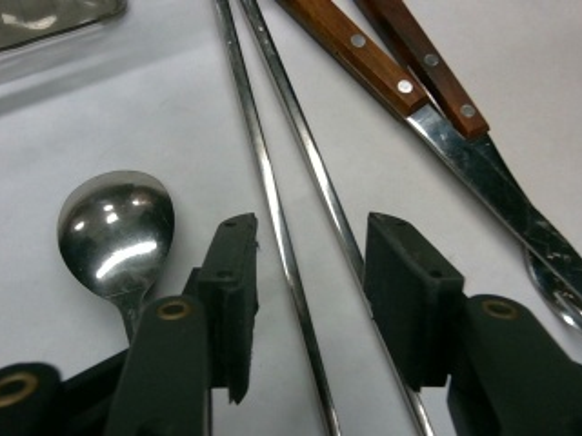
Prompt: does the camera sit more than 60 millimeters from the metal spoon located at [115, 233]
Response: yes

Prompt: From this vantage point, how far off is the point at [348, 158]? Give it in millimetres.
Response: approx. 157 millimeters

Prompt: how far the metal spoon located at [115, 233] from the point at [91, 42]
Give it in millimetres.
Response: approx. 87 millimeters

Prompt: Compare the depth of the point at [457, 264] and the point at [404, 253]; which is closer to the camera?
Response: the point at [404, 253]

Prompt: For this image, determine the depth of the point at [533, 191]. Give it in millimetres.
Response: approx. 164 millimeters

Prompt: Of the point at [50, 22] and the point at [248, 227], which has the smaller depth?
Response: the point at [248, 227]

Prompt: What's the distance to the point at [91, 42] from the camera position? Give it in millimetres.
Response: approx. 157 millimeters

